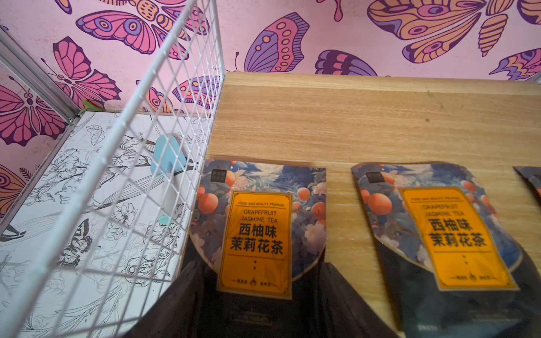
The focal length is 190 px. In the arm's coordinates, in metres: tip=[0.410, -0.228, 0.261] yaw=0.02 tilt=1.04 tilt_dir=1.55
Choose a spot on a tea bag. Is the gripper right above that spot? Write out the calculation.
Tea bag: at (257, 222)
Going straight down, the gripper lands at: (261, 272)
Offset right in the picture ≈ -0.004 m
Offset up in the picture ≈ 0.022 m
Picture right, in the arm's axes = (cos(yaw), sin(yaw)) = (cos(0.02), sin(0.02)) = (1.000, 0.020)
Picture up, in the arm's axes = (-sin(yaw), cos(yaw)) = (-0.020, 1.000)
Move = offset right × picture right + offset up × picture up = -0.004 × (1.000, 0.020) + 0.022 × (-0.020, 1.000) = (-0.004, 0.022) m
New position = tip + move = (0.410, -0.228) + (-0.004, 0.022) = (0.406, -0.206) m
Length of the move = √((-0.004)² + 0.022²) = 0.022 m
Lined up (within 0.02 m)? 0.022 ≥ 0.02, so no
